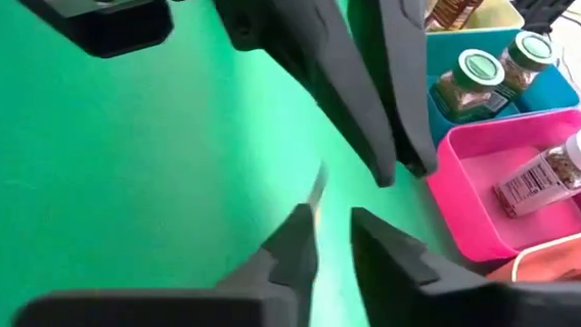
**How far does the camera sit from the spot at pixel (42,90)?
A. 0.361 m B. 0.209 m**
A.

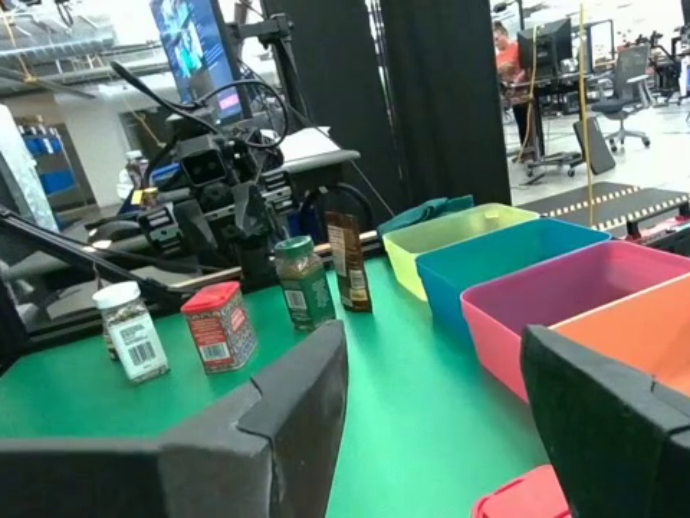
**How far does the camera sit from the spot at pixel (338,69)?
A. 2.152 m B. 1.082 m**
A.

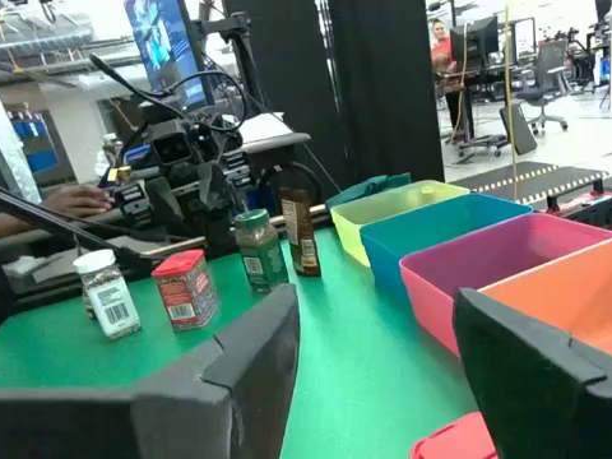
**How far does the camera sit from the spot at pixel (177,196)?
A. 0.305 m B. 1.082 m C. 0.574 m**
C.

